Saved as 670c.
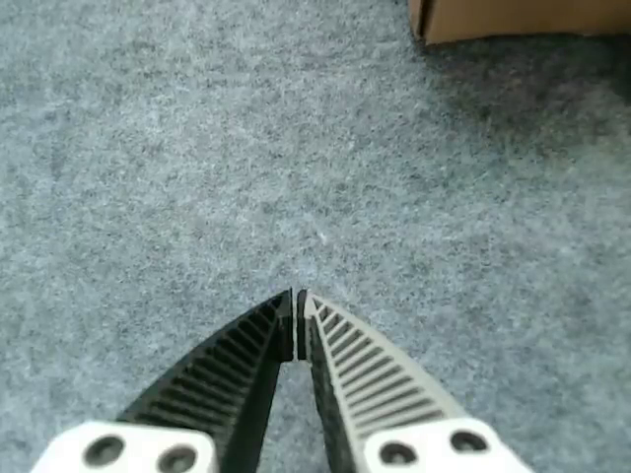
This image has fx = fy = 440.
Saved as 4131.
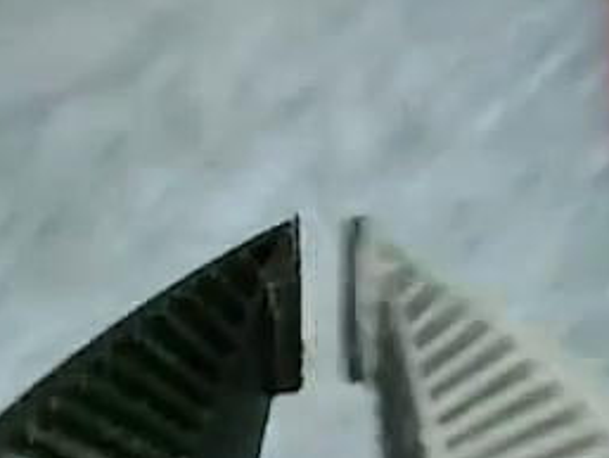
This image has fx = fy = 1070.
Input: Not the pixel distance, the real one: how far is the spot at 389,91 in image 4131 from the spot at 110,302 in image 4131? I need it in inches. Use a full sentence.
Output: The direct distance between the spot at 389,91 in image 4131 and the spot at 110,302 in image 4131 works out to 2.4 inches.
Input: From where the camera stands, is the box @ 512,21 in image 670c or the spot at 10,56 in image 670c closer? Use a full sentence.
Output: Looking at the box @ 512,21 in image 670c and the spot at 10,56 in image 670c, the camera sits closer to the box @ 512,21 in image 670c.
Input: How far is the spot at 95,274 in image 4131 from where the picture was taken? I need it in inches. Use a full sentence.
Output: The estimated depth of the spot at 95,274 in image 4131 from the camera is 7.4 inches.
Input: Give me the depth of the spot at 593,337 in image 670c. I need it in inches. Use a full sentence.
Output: The depth of the spot at 593,337 in image 670c is 5.1 inches.
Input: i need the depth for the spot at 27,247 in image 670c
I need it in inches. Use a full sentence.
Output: Relative to the camera, the spot at 27,247 in image 670c sits at a depth of 6.0 inches.
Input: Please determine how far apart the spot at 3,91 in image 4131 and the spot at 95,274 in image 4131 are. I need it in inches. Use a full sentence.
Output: distance from the spot at 3,91 in image 4131 to the spot at 95,274 in image 4131 is roughly 1.4 inches
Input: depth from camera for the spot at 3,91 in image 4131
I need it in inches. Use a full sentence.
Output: Measured from the camera, the spot at 3,91 in image 4131 is 6.9 inches away.
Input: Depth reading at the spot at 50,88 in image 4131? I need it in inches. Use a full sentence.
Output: Measured from the camera, the spot at 50,88 in image 4131 is 6.9 inches away.
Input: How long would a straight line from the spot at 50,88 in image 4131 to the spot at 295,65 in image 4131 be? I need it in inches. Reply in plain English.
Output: Straight-line distance, the spot at 50,88 in image 4131 to the spot at 295,65 in image 4131: 1.6 inches.
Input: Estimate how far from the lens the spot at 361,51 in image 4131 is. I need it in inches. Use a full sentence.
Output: The spot at 361,51 in image 4131 has a depth from the camera of 6.6 inches.
